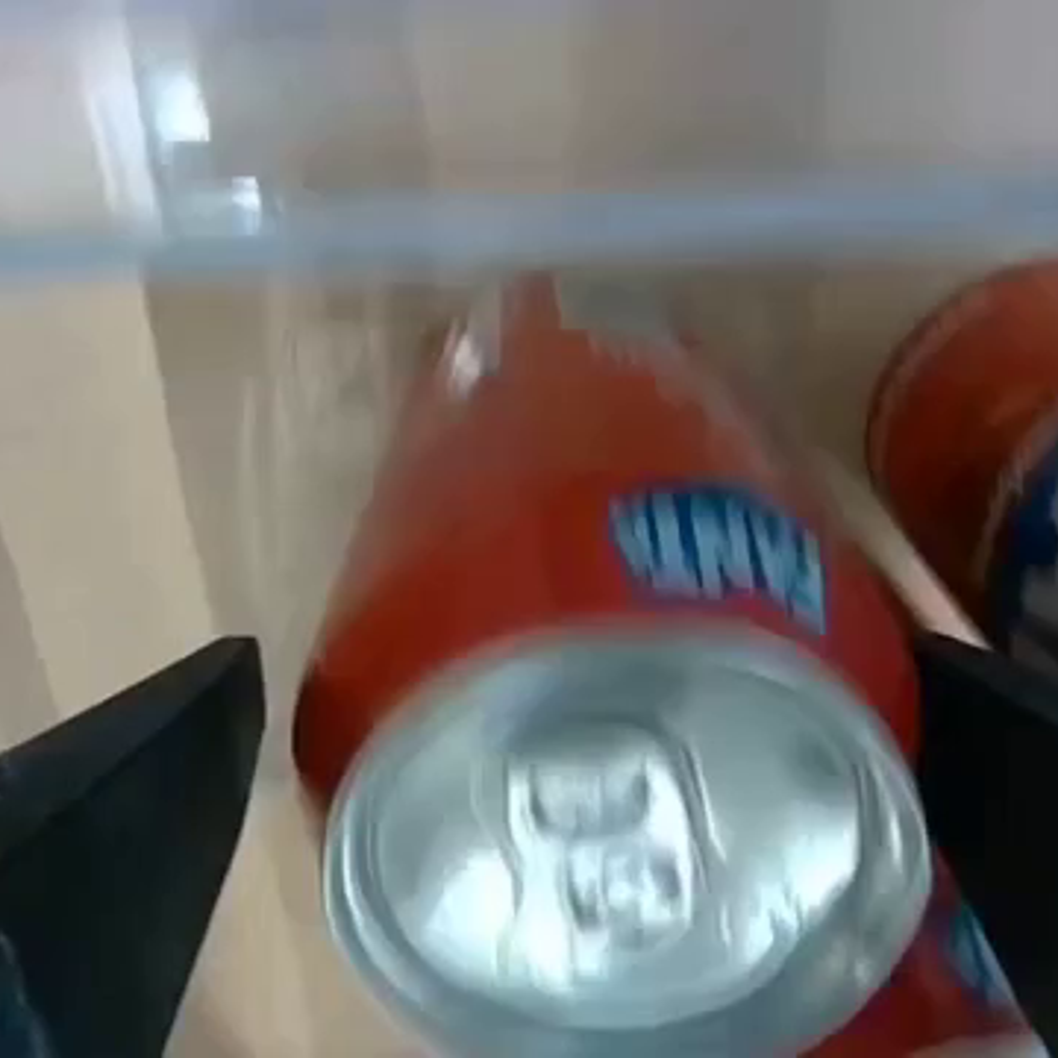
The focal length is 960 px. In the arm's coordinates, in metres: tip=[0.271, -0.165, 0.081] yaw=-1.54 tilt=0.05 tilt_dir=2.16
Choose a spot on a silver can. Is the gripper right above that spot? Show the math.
Silver can: at (627, 862)
Where the gripper would land: (599, 690)
Offset right in the image ~ 0.001 m
Offset up in the image ~ -0.004 m
Image right, in the arm's axes = (cos(yaw), sin(yaw)) = (cos(-1.54), sin(-1.54)) = (0.031, -1.000)
Image up, in the arm's axes = (-sin(yaw), cos(yaw)) = (1.000, 0.031)
Move = offset right * image right + offset up * image up = 0.001 * (0.031, -1.000) + (-0.004) * (1.000, 0.031) = (-0.004, -0.001) m
New position = tip + move = (0.271, -0.165) + (-0.004, -0.001) = (0.267, -0.166) m
Length of the move = sqrt((-0.004)**2 + (-0.001)**2) = 0.004 m
Lined up (within 0.02 m)? 0.004 < 0.02, so yes
